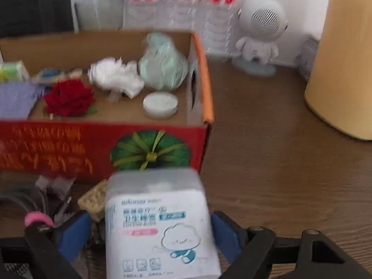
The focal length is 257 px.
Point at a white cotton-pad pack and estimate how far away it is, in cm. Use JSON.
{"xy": [161, 227], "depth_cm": 12.5}
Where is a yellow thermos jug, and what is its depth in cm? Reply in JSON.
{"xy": [357, 51], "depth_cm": 21.6}
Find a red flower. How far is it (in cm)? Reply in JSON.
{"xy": [70, 97], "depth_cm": 27.7}
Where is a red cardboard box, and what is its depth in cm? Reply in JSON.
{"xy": [54, 147], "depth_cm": 18.7}
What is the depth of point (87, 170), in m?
0.20
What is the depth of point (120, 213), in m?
0.13
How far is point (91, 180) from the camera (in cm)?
21.1
